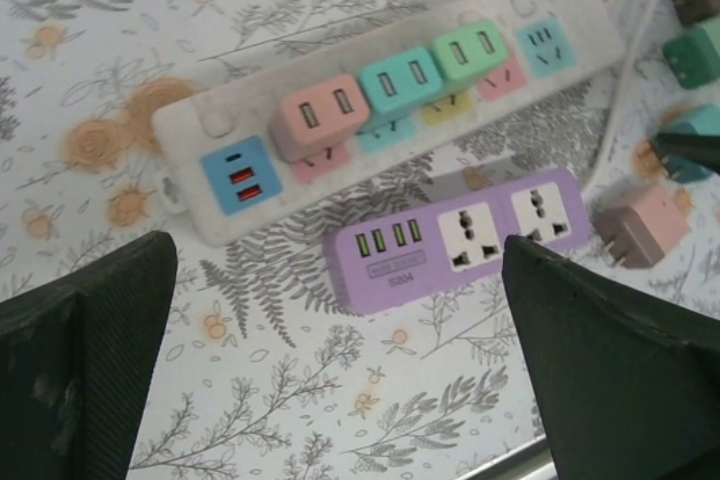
Prompt: If the robot turns its camera a little to the right, does the purple socket block seen at (475,237) move toward the middle of the view?
Response: Yes

Prompt: If the purple socket block seen at (475,237) is pushed straight away from the white power strip seen at (589,7), which way does the purple socket block seen at (475,237) slide in the image, left or right?
Response: Left

Prompt: To switch this shot from landscape to portrait, suppose you rotate it a quarter turn to the left, counterclockwise. Would the loose pink cube seen at (642,231) then sit above or below the pink plug seen at (322,113)?
Response: Above

Prompt: If you slide a card upward over the picture from the bottom, which of the pink plug seen at (322,113) or the purple socket block seen at (475,237) disappears sooner?
Response: The purple socket block

Prompt: If the robot exchanged the positions of the pink plug seen at (322,113) and the loose pink cube seen at (642,231), would the loose pink cube seen at (642,231) appear on the right or left of the pink plug seen at (322,113)?
Response: Left

Prompt: Which way, left or right, should you tell someone standing behind the camera and facing the same way to turn so the white power strip seen at (589,7) is straight ahead?
Response: Right

